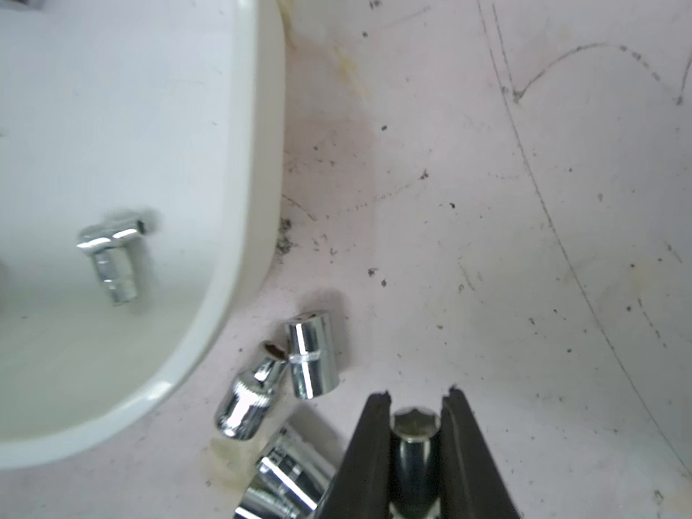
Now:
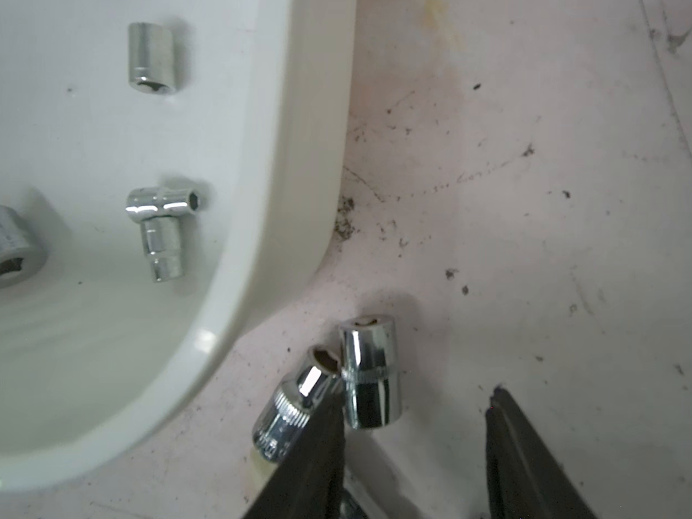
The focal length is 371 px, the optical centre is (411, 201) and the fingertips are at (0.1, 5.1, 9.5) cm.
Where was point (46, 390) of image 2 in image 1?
[23, 404]
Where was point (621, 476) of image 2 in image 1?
[499, 401]
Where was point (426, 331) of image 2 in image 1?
[355, 318]
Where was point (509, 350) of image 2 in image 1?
[418, 324]
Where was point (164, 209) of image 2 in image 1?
[116, 239]
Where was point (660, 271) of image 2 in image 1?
[516, 255]
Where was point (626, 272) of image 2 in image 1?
[494, 258]
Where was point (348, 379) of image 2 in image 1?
[295, 362]
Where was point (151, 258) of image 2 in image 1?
[106, 285]
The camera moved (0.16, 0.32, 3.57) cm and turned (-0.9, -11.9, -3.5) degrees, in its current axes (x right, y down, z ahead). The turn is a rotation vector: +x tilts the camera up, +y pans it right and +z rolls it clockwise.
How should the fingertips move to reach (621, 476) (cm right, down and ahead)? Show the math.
Match in image 1: (499, 401)
Lens distortion: small
With the camera's turn undone = (499, 401) rotated by (0.9, 11.9, 3.5) degrees = (571, 415)
Disparity in y = 415 − 476 = -61 px
Pixels from centre = 415 − 201 = 214 px
Depth = (focal length × move down − pixels from centre × move ahead) / disparity = (371 × 0.32 − 214 × 3.57) / (-61) = (118.72 − 763.98) / (-61) = -645.26 / (-61) = 10.6 cm
Right of the camera ≈ 6.0 cm
Down from the camera ≈ 7.3 cm
From the fingertips = (right, down, depth) − fingertips = (6.0, 7.3, 10.6) − (0.1, 5.1, 9.5) = (5.9, 2.2, 1.1) cm
Between the fingers? no
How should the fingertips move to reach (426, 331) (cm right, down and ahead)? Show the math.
Match in image 1: (355, 318)
Lens distortion: small
With the camera's turn undone = (355, 318) rotated by (0.9, 11.9, 3.5) degrees = (426, 309)
Disparity in y = 309 − 331 = -22 px
Pixels from centre = 309 − 201 = 108 px
Depth = (focal length × move down − pixels from centre × move ahead) / disparity = (371 × 0.32 − 108 × 3.57) / (-22) = (118.72 − 385.56) / (-22) = -266.84 / (-22) = 12.1 cm
Right of the camera ≈ 0.5 cm
Down from the camera ≈ 4.0 cm
From the fingertips = (right, down, depth) − fingertips = (0.5, 4.0, 12.1) − (0.1, 5.1, 9.5) = (0.4, -1.1, 2.6) cm
Between the fingers? no
